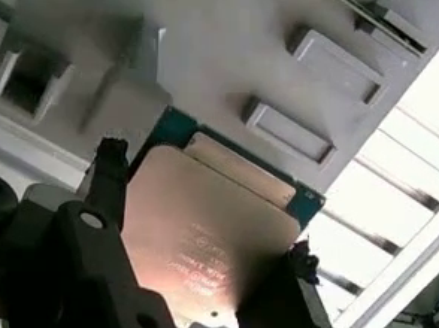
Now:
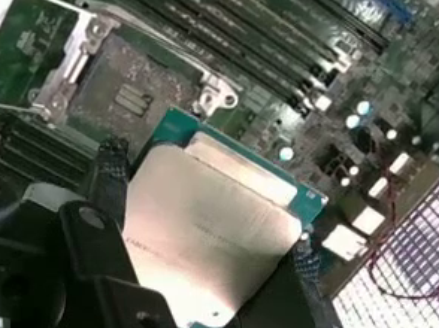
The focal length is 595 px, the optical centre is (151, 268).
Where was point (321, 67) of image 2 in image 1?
out of view
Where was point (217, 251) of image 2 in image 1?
moved
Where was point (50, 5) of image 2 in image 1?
out of view
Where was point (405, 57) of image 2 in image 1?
out of view
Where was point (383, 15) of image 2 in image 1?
out of view
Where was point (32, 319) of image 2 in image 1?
on the gripper
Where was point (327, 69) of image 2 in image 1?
out of view
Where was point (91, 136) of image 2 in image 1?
out of view
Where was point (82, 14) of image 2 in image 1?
out of view
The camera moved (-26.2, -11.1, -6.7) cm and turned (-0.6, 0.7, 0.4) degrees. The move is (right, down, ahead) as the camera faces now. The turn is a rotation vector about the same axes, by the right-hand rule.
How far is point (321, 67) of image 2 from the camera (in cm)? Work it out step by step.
Same point in image 1: out of view, so can't triangulate
Depth by eye ≈ 32.3 cm
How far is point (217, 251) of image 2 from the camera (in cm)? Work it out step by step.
Same point in image 1: it moved, so can't triangulate
Depth by eye ≈ 14.6 cm
